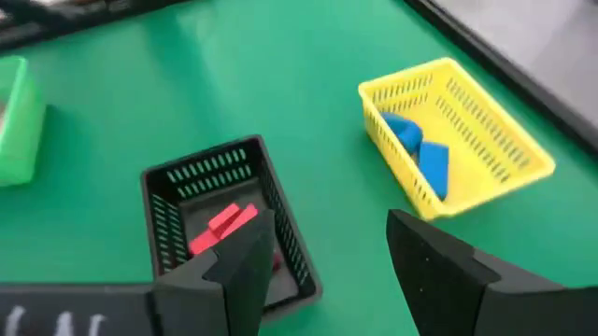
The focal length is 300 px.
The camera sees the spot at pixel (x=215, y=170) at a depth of 285 millimeters.
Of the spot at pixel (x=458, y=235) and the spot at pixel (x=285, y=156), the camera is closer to the spot at pixel (x=458, y=235).
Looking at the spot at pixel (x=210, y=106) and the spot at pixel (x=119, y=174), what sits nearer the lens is the spot at pixel (x=119, y=174).
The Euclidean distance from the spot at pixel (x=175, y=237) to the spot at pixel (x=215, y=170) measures 69 millimeters.
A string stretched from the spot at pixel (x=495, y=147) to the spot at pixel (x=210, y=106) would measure 315 millimeters.
